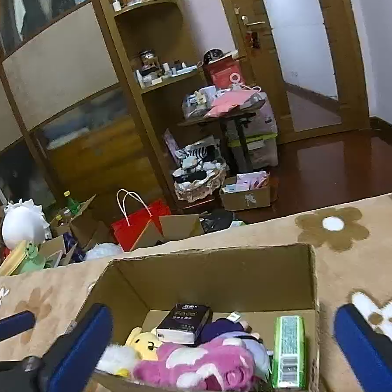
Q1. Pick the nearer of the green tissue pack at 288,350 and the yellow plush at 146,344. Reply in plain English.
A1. The green tissue pack sits closer.

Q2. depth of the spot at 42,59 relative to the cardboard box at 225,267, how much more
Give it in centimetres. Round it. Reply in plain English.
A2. by 86 cm

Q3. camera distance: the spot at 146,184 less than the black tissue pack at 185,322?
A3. No.

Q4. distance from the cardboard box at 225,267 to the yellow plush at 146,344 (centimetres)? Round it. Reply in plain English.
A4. Looks like 13 cm.

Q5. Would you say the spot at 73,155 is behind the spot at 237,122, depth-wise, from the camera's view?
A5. Yes.

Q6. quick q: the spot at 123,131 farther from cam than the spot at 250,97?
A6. Yes.

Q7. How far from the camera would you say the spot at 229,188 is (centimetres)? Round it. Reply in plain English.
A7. It's about 130 cm away.

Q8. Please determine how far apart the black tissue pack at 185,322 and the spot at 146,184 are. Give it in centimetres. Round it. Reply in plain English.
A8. Best guess: 128 cm.

